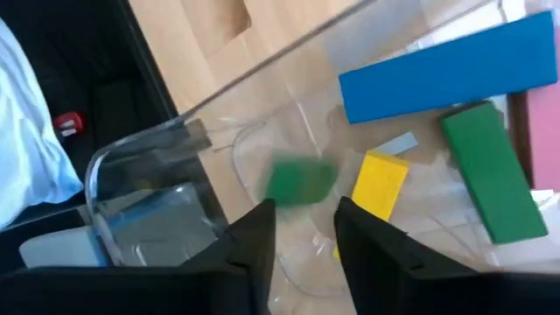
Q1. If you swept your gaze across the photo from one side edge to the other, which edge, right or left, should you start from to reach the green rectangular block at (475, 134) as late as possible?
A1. left

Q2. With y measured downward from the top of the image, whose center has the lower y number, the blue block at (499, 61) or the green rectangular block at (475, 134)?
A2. the blue block

